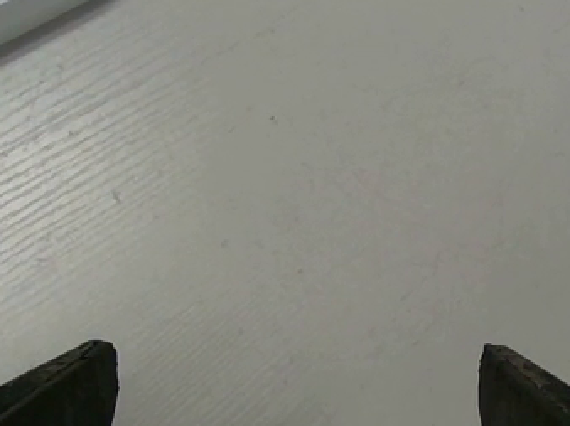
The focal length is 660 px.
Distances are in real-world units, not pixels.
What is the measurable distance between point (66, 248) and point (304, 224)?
0.117m

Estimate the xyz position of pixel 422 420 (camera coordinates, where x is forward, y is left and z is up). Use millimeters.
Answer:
(353, -76, -115)

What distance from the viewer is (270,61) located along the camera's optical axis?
352mm

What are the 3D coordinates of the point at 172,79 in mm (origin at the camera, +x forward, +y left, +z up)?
(329, 53, 63)

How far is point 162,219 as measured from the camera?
0.315 metres

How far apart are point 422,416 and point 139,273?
0.173 m

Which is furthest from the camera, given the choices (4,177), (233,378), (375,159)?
(375,159)

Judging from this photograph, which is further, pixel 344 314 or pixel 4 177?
pixel 344 314

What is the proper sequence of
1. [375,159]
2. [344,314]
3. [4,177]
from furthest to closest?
[375,159] > [344,314] > [4,177]

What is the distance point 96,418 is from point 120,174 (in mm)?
189

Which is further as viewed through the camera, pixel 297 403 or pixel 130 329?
pixel 297 403

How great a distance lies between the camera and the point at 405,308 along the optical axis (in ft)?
1.183

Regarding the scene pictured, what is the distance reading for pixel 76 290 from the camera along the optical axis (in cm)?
29.4

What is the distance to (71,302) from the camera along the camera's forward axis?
29.2 cm

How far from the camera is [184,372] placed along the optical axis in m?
0.306

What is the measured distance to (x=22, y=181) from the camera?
11.55 inches

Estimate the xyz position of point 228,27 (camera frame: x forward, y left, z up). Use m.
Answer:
(0.345, 0.028, 0.092)

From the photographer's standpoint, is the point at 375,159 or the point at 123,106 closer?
the point at 123,106

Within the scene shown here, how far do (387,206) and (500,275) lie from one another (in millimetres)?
87

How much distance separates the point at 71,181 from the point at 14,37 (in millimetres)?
66

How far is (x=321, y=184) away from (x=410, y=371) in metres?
0.113

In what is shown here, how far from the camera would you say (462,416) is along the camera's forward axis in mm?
364

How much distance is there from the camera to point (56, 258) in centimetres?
29.3
